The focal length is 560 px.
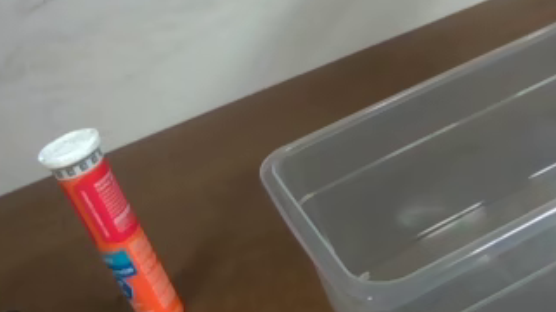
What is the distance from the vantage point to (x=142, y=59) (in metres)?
0.592

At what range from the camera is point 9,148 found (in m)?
0.595

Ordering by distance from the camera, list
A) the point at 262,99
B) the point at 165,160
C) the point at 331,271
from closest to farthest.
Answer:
1. the point at 331,271
2. the point at 165,160
3. the point at 262,99

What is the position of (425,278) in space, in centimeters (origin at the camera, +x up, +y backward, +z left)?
(-4.4, -20.4, -5.4)

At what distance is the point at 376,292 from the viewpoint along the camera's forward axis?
0.204 m

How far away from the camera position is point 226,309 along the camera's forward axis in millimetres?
361

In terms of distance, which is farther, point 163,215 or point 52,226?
point 52,226

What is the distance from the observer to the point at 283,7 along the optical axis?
0.609 meters

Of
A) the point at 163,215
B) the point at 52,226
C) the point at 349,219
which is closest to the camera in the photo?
the point at 349,219

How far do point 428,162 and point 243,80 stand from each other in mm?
337

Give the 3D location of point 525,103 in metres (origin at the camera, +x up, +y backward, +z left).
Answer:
(0.033, -0.345, -0.156)

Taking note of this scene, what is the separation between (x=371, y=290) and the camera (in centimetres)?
20.5

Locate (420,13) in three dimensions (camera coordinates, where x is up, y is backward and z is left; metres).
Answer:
(0.170, -0.656, -0.169)

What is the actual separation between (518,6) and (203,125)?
1.270 feet

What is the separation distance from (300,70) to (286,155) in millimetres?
370

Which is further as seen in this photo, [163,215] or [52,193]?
[52,193]

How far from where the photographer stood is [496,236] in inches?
8.16

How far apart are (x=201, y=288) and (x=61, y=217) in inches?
8.30

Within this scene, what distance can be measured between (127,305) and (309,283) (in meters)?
0.130

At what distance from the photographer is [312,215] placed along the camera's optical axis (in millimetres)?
314

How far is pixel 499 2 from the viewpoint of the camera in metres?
0.656

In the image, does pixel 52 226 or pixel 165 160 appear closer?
pixel 52 226

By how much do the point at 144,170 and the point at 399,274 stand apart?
1.000 feet
